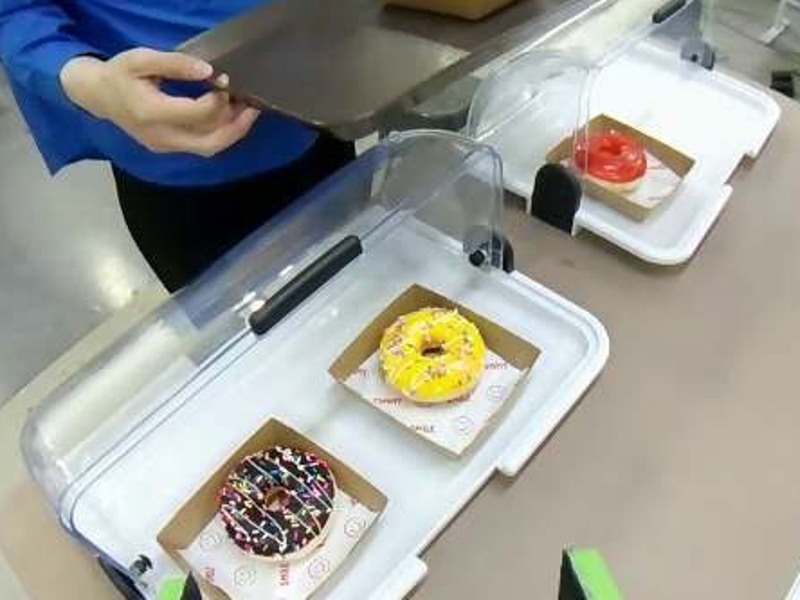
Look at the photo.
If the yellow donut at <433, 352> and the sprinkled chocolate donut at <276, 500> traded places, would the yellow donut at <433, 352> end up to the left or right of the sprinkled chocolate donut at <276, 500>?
Left.
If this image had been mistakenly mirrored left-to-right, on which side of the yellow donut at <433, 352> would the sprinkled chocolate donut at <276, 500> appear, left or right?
Right.
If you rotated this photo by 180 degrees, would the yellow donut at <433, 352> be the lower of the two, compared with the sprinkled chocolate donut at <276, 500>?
Yes.
